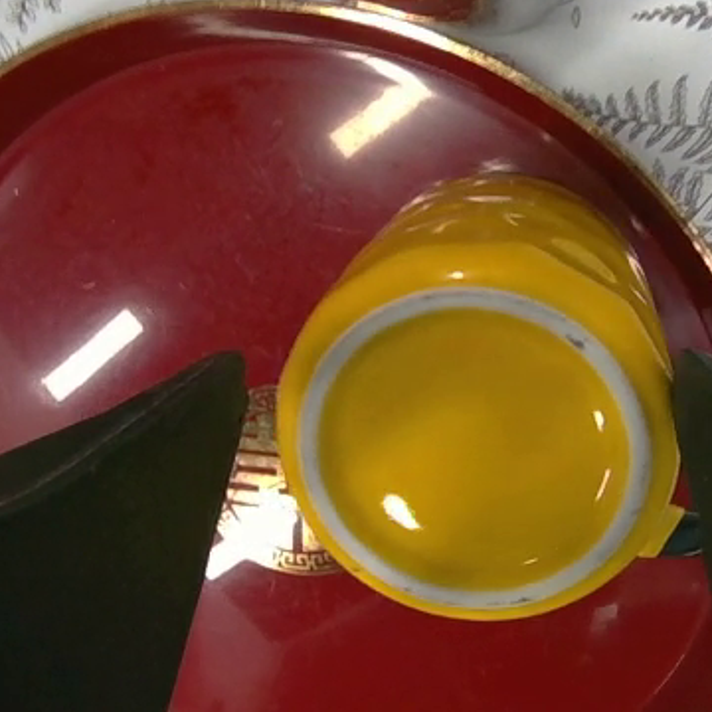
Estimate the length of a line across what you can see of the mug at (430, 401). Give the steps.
True size ≈ 7.6 cm
Edges: (280, 415), (668, 381)
Size in pixels = sqrt((668 - 280)^2 + (415 - 381)^2) = 389 px
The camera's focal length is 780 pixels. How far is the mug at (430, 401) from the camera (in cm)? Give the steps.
Distance = focal length * true size / size in pixels = 780 * 7.6 / 389 = 15.2 cm
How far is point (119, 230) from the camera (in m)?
0.24
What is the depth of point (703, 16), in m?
0.21
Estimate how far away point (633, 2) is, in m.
0.21
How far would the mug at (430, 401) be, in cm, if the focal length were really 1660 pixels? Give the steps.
Distance = focal length * true size / size in pixels = 1660 * 7.6 / 389 = 32.4 cm
